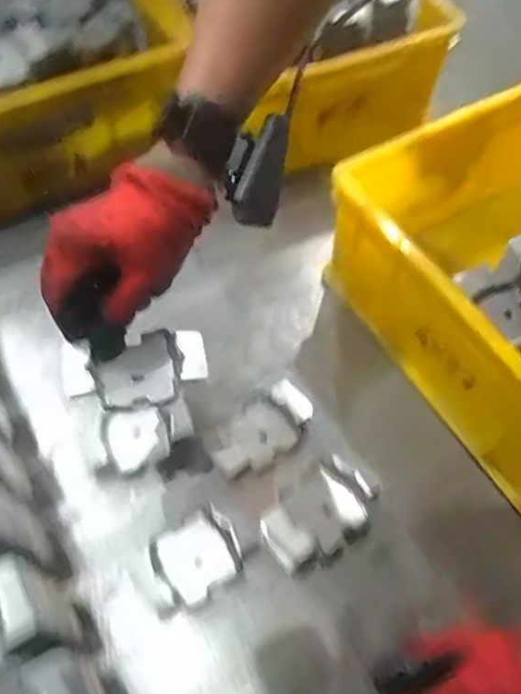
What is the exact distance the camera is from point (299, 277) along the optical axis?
22.76 inches

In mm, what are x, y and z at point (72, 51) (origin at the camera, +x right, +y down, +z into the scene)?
(-175, -272, 534)

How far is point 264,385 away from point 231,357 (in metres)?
0.041

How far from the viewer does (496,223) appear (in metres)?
0.604

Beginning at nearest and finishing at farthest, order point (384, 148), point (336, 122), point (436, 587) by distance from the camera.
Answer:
point (436, 587), point (384, 148), point (336, 122)

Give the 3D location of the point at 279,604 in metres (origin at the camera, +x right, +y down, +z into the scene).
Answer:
(0.013, 0.190, 0.412)

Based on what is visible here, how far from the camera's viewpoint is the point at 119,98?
57.9cm

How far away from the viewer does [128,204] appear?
0.347 meters

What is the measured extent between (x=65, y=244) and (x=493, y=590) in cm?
37.3

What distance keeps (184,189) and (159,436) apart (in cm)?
20.0

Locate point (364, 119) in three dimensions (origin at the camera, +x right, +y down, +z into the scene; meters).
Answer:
(0.109, -0.240, 0.621)

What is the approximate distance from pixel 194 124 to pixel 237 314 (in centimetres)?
22.3

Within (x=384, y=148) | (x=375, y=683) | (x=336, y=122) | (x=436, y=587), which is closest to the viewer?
(x=375, y=683)

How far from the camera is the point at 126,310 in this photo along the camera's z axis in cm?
35.9

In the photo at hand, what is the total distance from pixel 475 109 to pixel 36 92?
0.395 m

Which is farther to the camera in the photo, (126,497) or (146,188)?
(126,497)

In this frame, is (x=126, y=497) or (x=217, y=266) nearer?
(x=126, y=497)

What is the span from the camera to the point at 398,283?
0.476 meters

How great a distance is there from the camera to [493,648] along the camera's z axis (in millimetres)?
376

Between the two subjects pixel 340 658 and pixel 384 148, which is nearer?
pixel 340 658

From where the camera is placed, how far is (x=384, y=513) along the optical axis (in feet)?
1.482

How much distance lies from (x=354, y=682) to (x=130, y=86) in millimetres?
557

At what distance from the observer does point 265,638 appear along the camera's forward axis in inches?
15.62
